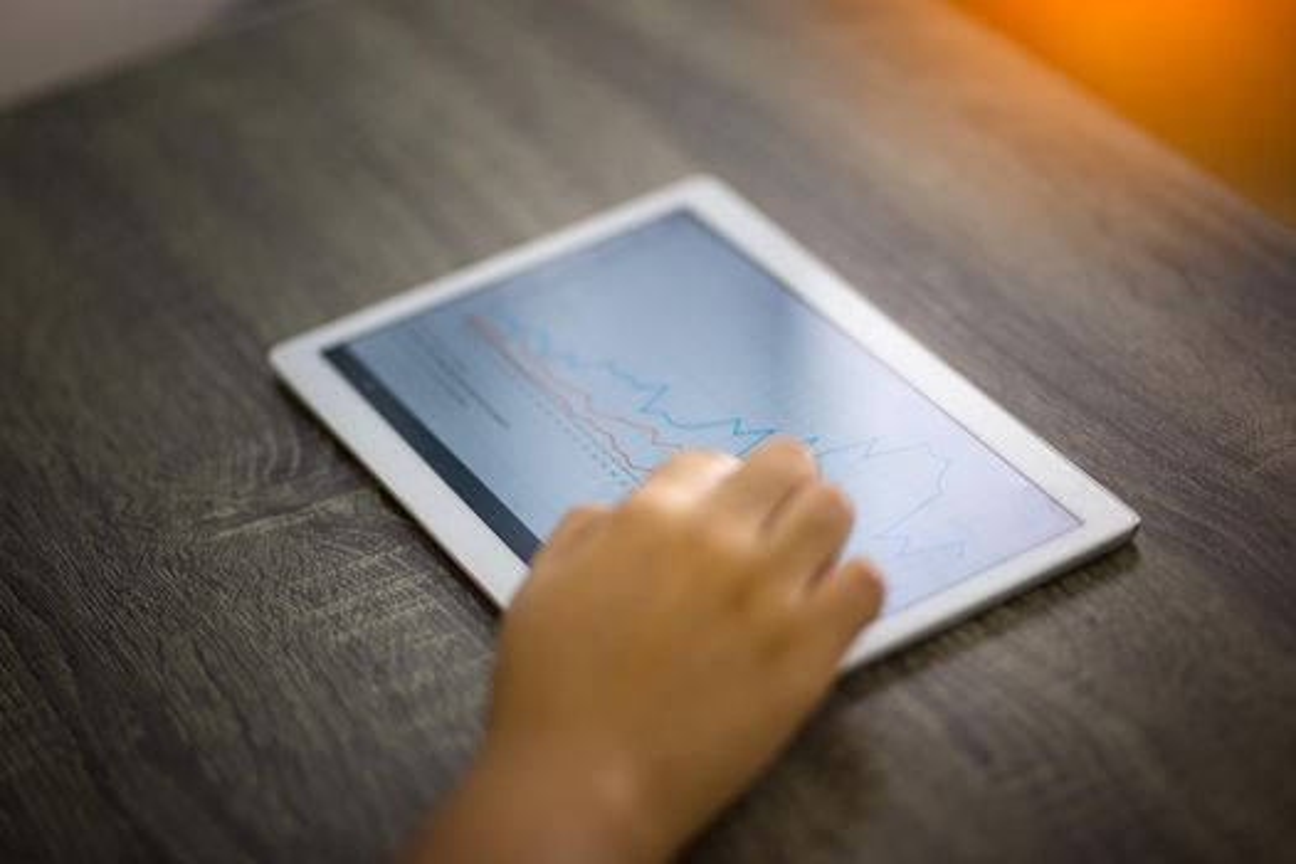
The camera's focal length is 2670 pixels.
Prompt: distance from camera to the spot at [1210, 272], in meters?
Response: 0.873 m

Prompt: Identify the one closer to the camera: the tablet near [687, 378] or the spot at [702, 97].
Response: the tablet near [687, 378]

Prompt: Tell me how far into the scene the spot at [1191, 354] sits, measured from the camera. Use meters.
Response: 0.843 m

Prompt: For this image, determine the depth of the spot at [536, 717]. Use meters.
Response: 0.716 m

